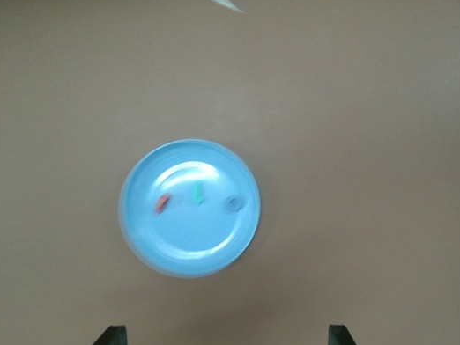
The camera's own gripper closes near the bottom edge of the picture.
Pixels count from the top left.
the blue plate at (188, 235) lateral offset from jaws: 8 cm to the left.
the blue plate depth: 52 cm.
